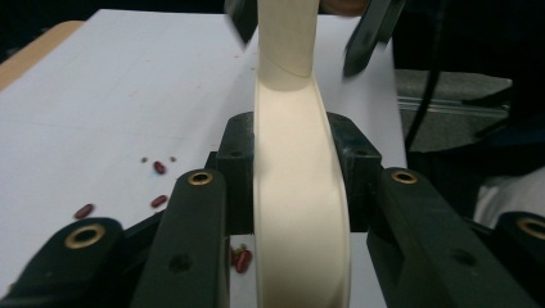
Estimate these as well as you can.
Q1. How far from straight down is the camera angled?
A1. 40°

